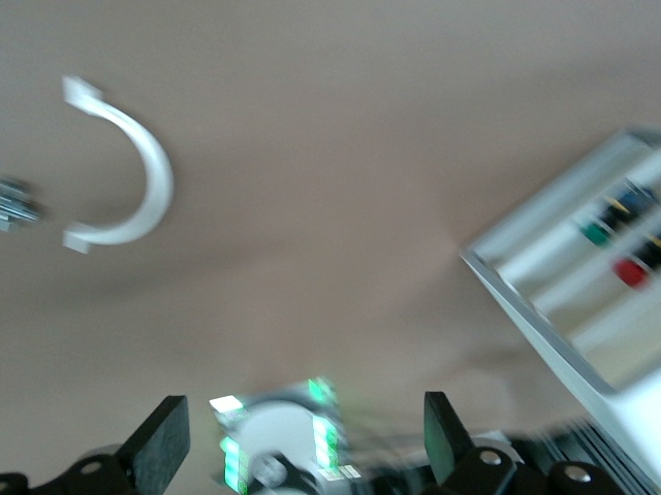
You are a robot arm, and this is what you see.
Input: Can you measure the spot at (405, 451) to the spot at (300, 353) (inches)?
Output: 12.8
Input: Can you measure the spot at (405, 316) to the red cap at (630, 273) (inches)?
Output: 11.6
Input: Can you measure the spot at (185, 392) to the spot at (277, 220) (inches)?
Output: 12.8
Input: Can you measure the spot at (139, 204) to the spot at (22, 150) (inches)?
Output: 5.2
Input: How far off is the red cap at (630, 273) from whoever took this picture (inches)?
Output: 16.5
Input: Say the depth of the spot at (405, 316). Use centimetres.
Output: 61.7
